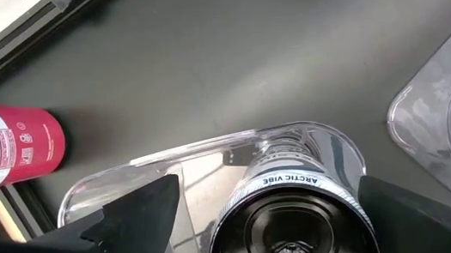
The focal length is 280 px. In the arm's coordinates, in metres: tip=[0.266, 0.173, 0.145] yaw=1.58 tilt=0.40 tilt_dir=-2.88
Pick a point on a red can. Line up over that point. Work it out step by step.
Red can: pixel (14, 134)
Going straight down, the gripper lands at: (268, 189)
Gap right in the image: about -0.192 m
Gap up in the image: about 0.028 m
Image right, in the arm's axes = (cos(yaw), sin(yaw)) = (cos(1.58), sin(1.58)) = (-0.009, 1.000)
Image up, in the arm's axes = (-sin(yaw), cos(yaw)) = (-1.000, -0.009)
Move = gap right * image right + gap up * image up = -0.192 * (-0.009, 1.000) + 0.028 * (-1.000, -0.009) = (-0.026, -0.192) m
Target = tip + move = (0.266, 0.173) + (-0.026, -0.192) = (0.240, -0.019) m
Length of the move = sqrt((-0.026)^2 + (-0.192)^2) = 0.194 m
Lined up before moving (within 0.02 m)? 0.194 >= 0.02, so no
